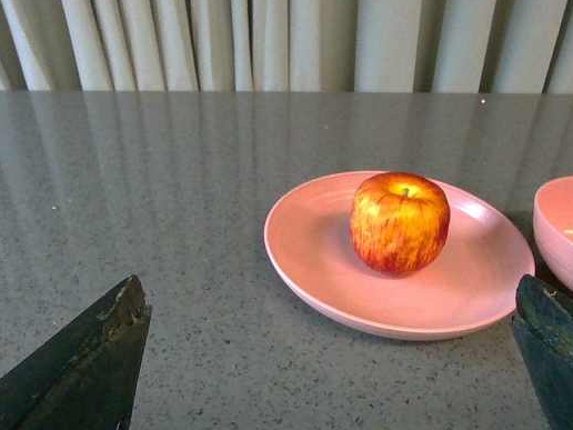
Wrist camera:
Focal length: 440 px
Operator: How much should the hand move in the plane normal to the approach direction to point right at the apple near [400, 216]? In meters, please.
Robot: The gripper should go 0.068 m to the right and 0.091 m down.
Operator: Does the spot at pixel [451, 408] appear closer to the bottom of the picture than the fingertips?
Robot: Yes.
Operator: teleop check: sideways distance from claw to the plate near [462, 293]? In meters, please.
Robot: I'd say 0.117 m to the right.
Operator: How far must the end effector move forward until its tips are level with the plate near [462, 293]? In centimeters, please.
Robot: Estimated 15.3 cm.
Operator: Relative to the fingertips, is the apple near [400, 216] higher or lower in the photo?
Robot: The apple near [400, 216] is higher in the photo.
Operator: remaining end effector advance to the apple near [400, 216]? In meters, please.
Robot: 0.164 m along the approach axis.
